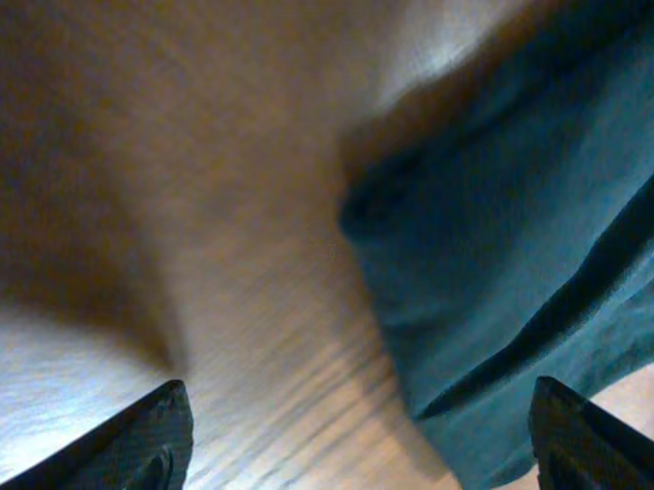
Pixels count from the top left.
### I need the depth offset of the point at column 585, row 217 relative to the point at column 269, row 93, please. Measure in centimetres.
2.7 cm.

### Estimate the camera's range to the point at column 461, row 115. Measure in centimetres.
10.8 cm.

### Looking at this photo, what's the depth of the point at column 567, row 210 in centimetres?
11.1 cm.

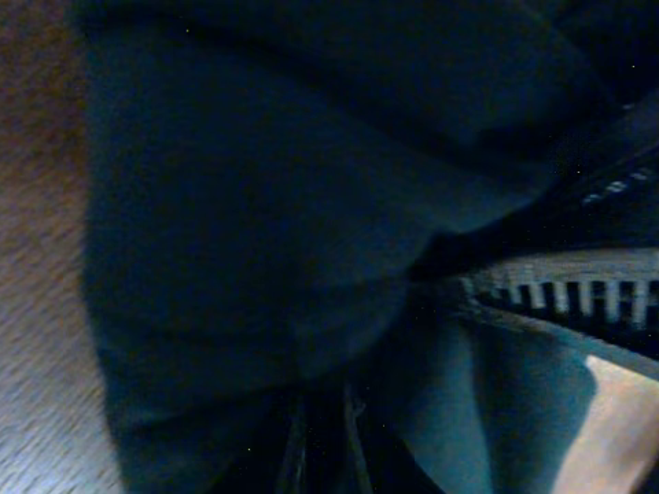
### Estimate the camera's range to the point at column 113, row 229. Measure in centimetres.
8.7 cm.

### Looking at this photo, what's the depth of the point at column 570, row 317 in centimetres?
10.3 cm.

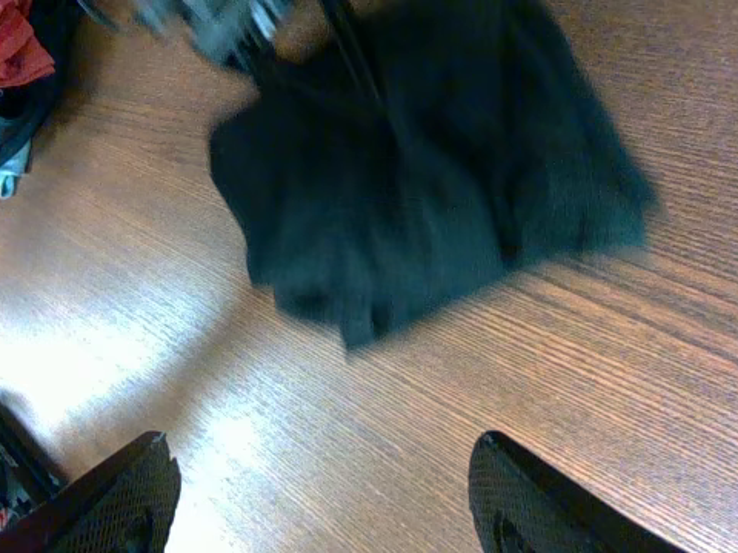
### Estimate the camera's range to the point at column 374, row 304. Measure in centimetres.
27.6 cm.

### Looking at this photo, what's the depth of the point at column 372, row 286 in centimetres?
27.5 cm.

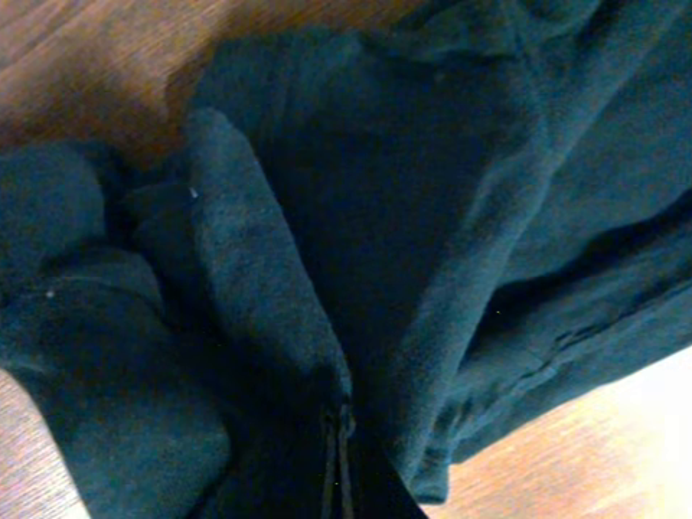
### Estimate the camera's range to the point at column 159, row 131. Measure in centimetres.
13.8 cm.

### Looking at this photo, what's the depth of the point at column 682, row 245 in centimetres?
17.4 cm.

